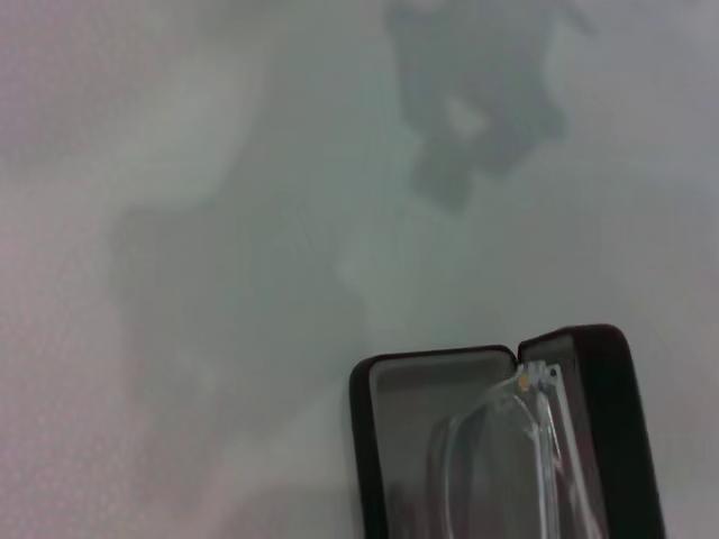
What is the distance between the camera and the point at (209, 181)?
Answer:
Estimated at 23.3 centimeters.
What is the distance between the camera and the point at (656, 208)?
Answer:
Estimated at 34.0 centimeters.
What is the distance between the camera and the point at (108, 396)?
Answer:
Estimated at 20.4 centimeters.
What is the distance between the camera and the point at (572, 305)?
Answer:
Estimated at 29.6 centimeters.
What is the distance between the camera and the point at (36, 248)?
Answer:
Estimated at 20.4 centimeters.
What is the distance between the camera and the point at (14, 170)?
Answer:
Estimated at 20.6 centimeters.
